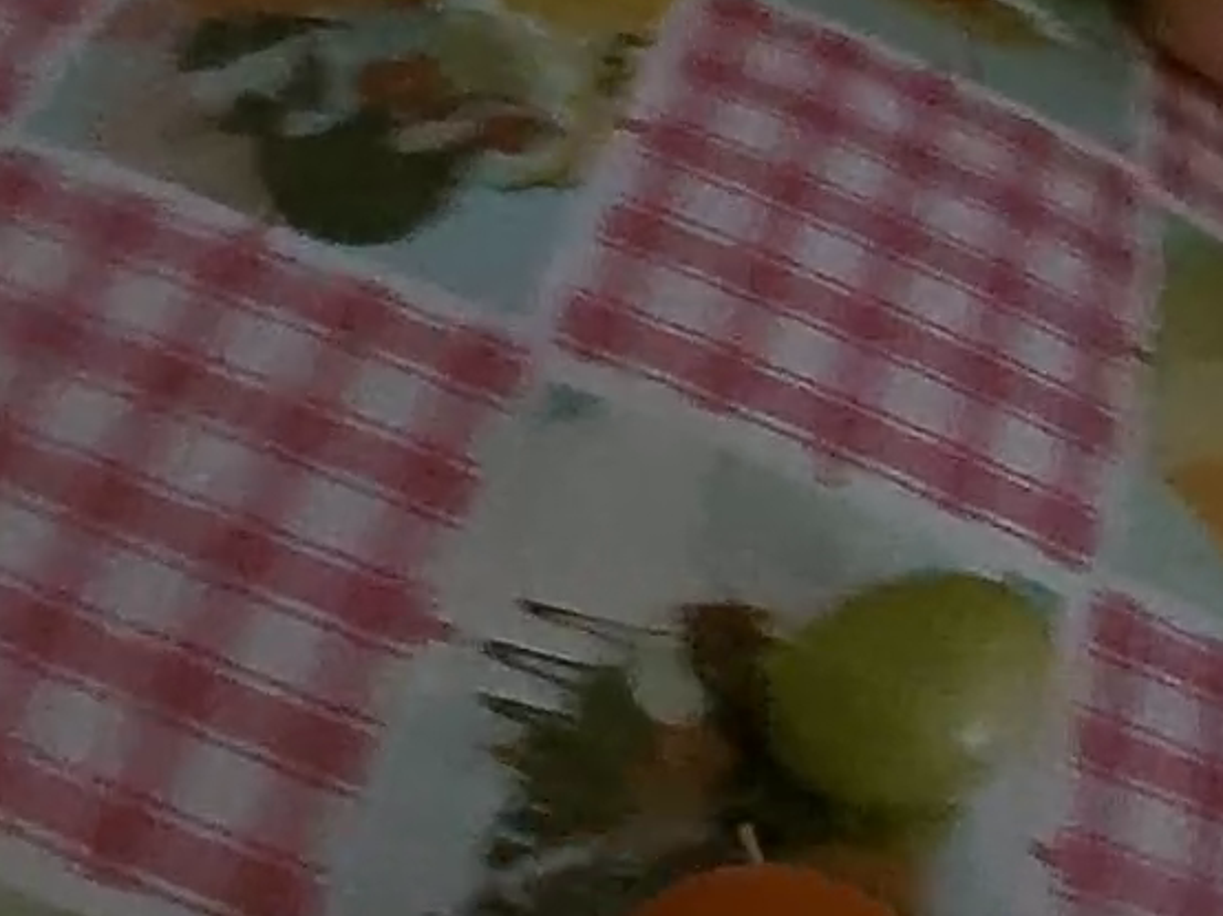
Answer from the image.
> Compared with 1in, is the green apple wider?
Yes
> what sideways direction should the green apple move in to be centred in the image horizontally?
left
